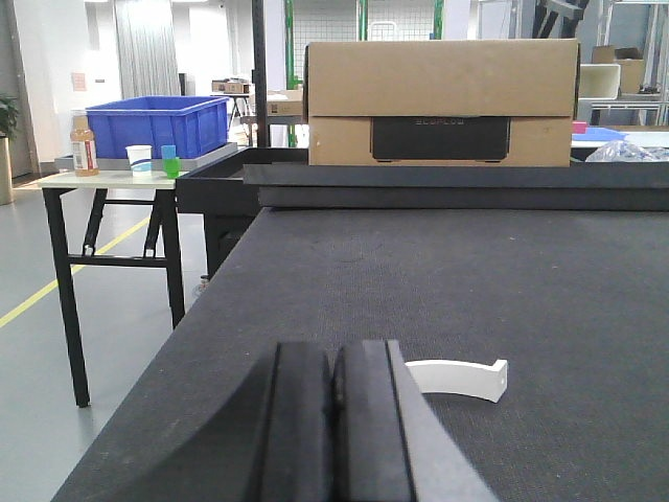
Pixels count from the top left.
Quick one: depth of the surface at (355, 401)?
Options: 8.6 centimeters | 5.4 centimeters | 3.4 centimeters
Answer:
8.6 centimeters
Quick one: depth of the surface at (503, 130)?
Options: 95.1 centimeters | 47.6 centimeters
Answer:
95.1 centimeters
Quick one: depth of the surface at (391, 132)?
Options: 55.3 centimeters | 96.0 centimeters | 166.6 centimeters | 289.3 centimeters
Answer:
96.0 centimeters
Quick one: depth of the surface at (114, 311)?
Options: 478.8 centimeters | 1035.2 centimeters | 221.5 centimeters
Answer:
221.5 centimeters
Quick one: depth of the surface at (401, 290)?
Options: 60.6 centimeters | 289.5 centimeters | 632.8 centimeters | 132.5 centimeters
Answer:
60.6 centimeters
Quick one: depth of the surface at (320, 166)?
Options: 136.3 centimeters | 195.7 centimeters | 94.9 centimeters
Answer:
94.9 centimeters
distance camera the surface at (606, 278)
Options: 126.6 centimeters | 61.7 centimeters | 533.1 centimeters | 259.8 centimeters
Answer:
61.7 centimeters
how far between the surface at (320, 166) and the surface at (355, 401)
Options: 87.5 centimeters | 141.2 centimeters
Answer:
87.5 centimeters
